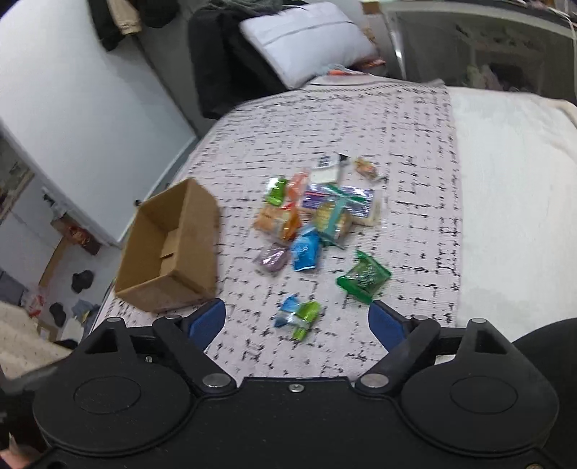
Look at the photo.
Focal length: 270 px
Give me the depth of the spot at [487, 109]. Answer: Estimated at 41.2 centimeters.
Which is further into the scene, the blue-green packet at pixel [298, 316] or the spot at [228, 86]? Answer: I think the spot at [228, 86].
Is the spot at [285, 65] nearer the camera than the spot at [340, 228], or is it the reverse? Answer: It looks like the spot at [340, 228] is nearer.
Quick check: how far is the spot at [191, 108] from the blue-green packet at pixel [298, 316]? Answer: They're about 168.7 centimeters apart.
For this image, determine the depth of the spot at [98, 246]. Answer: I'd estimate 150.2 centimeters.
